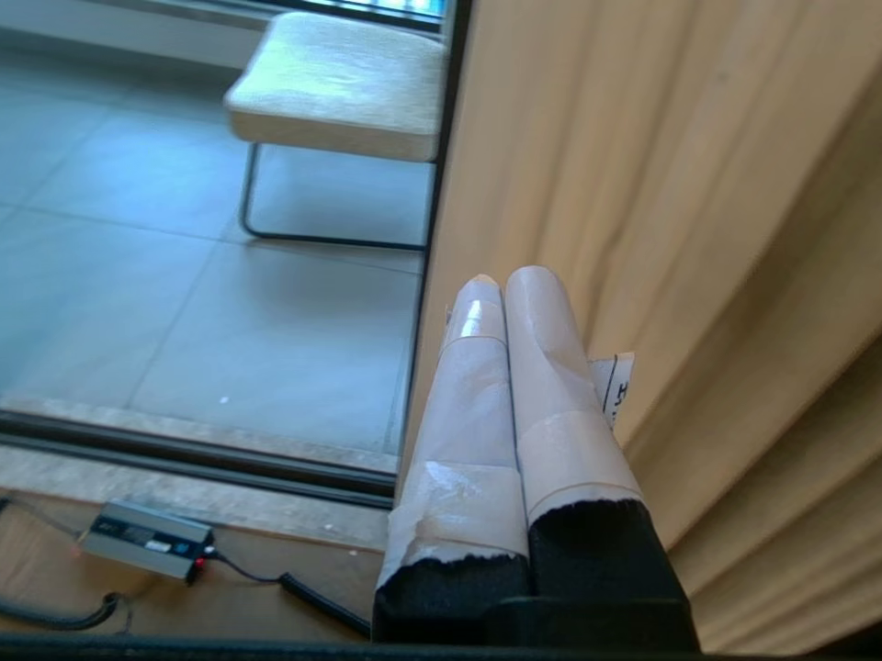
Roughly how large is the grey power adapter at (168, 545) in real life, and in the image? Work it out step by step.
True size ≈ 23.5 cm
Edge pixels: (93, 522), (210, 559)
Size in the image = √((210 - 93)² + (559 - 522)²) = 123 px
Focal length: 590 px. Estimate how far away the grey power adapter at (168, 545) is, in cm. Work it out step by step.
Depth = focal length × true size / size in the image = 590 × 23.5 / 123 = 112.7 cm
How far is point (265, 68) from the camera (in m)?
1.572
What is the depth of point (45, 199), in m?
1.756
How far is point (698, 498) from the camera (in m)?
0.492
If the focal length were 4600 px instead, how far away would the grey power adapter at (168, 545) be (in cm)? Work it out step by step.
Depth = focal length × true size / size in the image = 4600 × 23.5 / 123 = 878.9 cm
